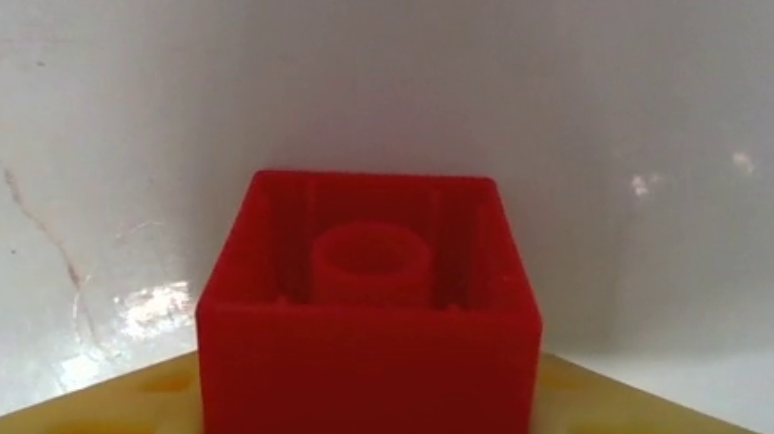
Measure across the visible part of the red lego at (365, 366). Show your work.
Actual size: about 3.2 cm
Endpoints: (201, 366), (536, 366)
Apparent size = 536 - 201 = 335 px
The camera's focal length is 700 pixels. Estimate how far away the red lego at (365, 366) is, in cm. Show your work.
Distance = focal length * actual size / apparent size = 700 * 3.2 / 335 = 6.7 cm
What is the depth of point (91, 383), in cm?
10.9
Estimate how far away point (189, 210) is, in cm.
9.7
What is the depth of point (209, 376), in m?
0.07
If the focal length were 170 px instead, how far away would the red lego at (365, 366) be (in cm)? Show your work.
Distance = focal length * actual size / apparent size = 170 * 3.2 / 335 = 1.6 cm
